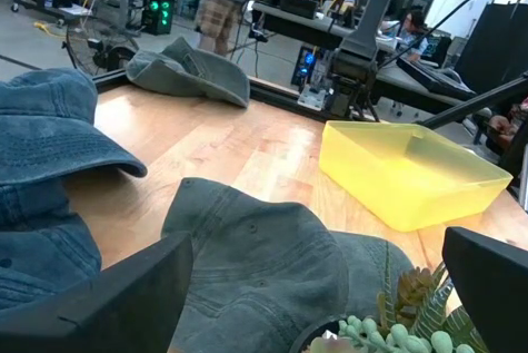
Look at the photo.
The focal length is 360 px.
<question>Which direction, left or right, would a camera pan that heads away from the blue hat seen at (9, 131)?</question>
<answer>Right</answer>
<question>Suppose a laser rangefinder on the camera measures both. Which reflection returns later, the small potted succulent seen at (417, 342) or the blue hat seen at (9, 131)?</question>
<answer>The blue hat</answer>
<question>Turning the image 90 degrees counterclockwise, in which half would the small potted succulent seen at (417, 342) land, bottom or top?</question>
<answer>Top</answer>
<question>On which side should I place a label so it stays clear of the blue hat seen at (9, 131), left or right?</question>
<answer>Right</answer>
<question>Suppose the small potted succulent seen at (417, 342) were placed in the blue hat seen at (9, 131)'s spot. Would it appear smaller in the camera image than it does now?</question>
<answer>Yes</answer>
